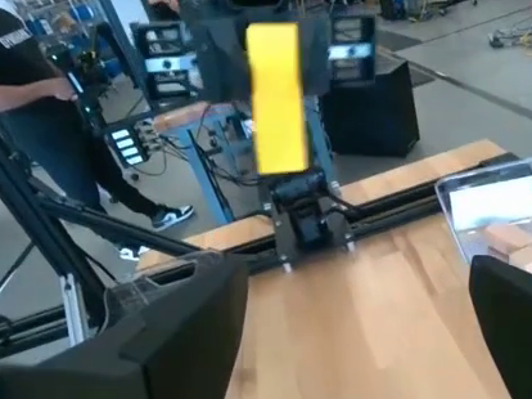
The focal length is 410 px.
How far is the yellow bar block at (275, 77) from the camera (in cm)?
25.0
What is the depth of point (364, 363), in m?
0.477
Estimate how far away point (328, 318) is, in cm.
55.3
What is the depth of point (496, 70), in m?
3.683
